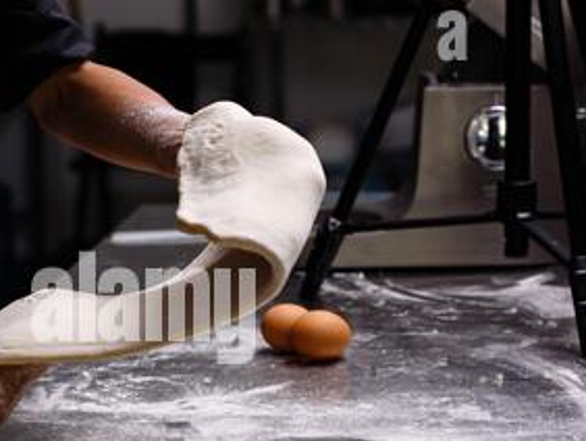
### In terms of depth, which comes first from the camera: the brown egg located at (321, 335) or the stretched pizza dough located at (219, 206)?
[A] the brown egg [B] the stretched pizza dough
[B]

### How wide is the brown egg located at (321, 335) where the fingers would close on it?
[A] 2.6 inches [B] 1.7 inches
[B]

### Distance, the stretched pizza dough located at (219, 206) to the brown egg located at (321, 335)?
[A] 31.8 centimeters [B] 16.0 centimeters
[A]

